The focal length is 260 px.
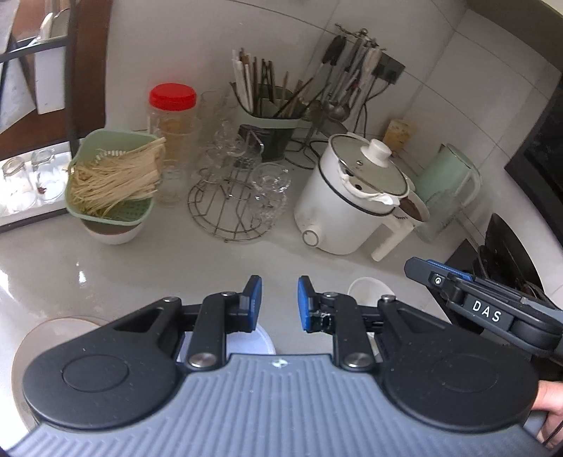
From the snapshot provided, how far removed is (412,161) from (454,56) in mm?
528

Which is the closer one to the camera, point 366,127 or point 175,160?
point 175,160

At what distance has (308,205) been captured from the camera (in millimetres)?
496

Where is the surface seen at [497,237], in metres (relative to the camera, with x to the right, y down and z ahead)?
(0.588, 0.044, 0.538)

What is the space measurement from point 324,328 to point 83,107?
0.468m

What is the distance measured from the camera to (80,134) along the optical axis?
1.106ft

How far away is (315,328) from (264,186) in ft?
1.004

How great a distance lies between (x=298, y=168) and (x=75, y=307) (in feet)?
1.971

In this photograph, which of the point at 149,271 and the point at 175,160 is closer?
the point at 149,271

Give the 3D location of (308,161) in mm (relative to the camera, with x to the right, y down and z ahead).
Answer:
(77, -173, 741)

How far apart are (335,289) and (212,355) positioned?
17.06 inches

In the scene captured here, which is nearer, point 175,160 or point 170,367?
point 170,367

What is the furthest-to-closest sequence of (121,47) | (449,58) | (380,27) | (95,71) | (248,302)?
1. (449,58)
2. (380,27)
3. (121,47)
4. (95,71)
5. (248,302)

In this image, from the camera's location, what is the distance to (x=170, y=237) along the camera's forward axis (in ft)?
1.354

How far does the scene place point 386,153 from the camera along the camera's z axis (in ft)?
1.393

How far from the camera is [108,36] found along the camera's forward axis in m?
0.280

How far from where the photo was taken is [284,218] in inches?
21.41

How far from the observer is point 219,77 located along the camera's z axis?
0.492 meters

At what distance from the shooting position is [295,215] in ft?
1.787

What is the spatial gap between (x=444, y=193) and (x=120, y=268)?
77.6 centimetres

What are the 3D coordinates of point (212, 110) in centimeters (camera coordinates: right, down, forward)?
(-13.5, -21.9, 47.4)

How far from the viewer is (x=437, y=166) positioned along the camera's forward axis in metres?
0.731

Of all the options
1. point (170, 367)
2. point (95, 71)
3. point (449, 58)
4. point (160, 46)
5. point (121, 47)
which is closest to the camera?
point (170, 367)
